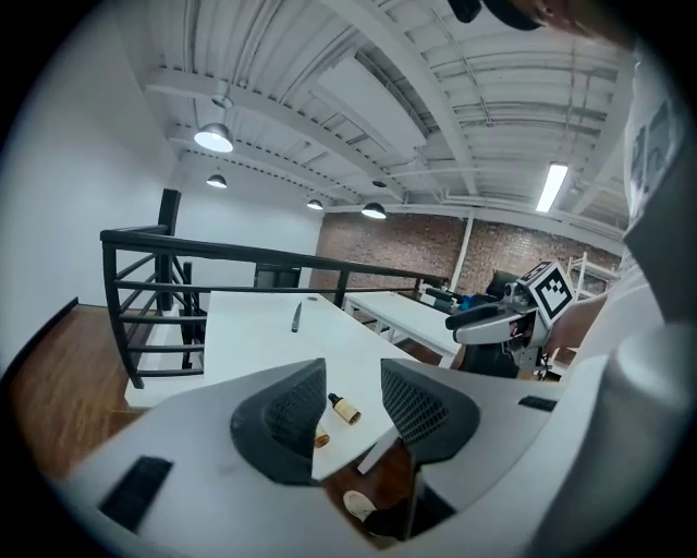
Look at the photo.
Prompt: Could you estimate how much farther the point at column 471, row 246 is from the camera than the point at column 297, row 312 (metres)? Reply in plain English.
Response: Approximately 2.58 m.

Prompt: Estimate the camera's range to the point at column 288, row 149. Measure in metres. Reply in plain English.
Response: 3.13 m, roughly.

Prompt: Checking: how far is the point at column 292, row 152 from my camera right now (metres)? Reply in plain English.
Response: 3.21 m.

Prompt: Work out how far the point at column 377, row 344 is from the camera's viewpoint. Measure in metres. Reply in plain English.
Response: About 0.60 m.

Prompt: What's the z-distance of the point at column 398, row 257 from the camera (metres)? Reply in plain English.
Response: It's about 4.42 m away.

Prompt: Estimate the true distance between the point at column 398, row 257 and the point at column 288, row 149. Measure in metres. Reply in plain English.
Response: Roughly 3.88 m.

